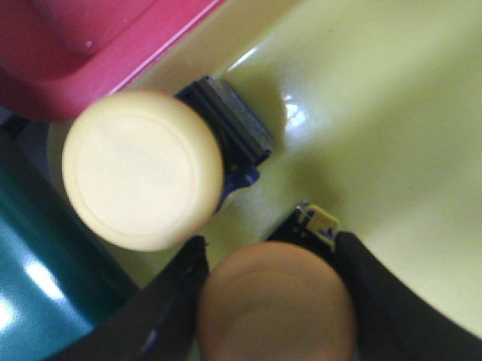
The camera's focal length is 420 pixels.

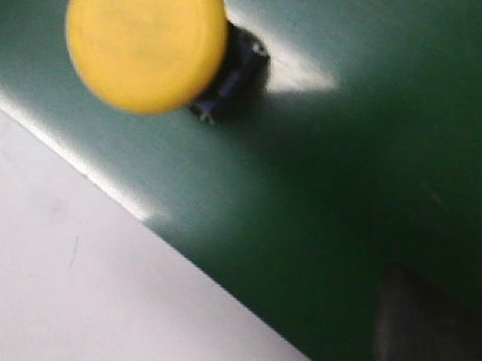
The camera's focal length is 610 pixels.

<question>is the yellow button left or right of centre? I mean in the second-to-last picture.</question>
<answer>Left</answer>
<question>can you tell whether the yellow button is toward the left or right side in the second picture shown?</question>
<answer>Left</answer>
